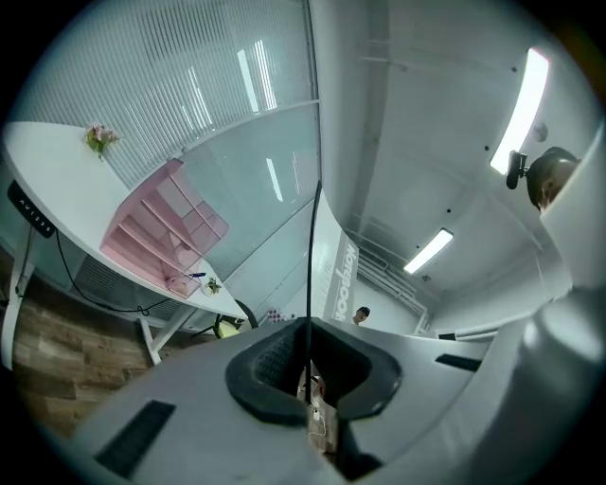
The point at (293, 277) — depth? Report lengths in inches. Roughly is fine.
About 105 inches.
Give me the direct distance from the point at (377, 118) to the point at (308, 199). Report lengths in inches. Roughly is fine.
~63 inches
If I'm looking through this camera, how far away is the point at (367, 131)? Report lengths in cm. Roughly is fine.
I'd say 177 centimeters.
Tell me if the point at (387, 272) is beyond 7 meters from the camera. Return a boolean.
False
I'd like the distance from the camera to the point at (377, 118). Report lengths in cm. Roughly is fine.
It's about 154 centimeters away.
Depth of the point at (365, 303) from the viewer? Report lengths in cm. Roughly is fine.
316 centimeters, roughly.
